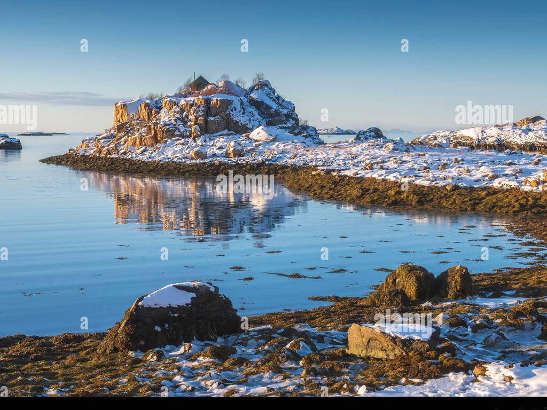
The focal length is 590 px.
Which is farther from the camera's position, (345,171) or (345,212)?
(345,171)

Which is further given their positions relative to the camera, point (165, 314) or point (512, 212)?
point (512, 212)

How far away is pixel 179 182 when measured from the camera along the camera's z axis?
5472 centimetres

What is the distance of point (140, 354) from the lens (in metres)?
10.1

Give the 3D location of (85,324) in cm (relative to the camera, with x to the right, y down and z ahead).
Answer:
(-400, 255, 1234)

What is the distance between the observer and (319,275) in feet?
56.7

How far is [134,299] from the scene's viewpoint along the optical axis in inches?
569

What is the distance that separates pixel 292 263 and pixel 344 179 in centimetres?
2699

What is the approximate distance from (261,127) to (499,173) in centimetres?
4201

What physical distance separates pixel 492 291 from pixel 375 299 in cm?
296

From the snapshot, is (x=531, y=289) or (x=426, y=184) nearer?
(x=531, y=289)

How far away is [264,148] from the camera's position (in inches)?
2722

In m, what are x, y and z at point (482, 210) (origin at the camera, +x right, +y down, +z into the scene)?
(11.19, 0.27, 32.25)

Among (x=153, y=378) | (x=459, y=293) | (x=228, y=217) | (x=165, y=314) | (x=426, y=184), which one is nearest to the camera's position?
(x=153, y=378)

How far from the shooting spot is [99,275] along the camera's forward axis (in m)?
17.0

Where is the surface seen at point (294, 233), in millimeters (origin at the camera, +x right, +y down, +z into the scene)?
(881, 1211, 25563)

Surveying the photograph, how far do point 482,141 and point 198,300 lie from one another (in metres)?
76.0

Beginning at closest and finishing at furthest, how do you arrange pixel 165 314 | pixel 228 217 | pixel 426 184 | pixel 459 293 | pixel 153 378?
pixel 153 378, pixel 165 314, pixel 459 293, pixel 228 217, pixel 426 184

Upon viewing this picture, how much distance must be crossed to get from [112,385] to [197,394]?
133 cm

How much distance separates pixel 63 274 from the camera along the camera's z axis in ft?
56.2

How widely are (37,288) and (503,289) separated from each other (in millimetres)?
11860

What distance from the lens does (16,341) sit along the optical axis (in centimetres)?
1102

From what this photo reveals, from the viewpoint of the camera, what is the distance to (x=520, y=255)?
777 inches
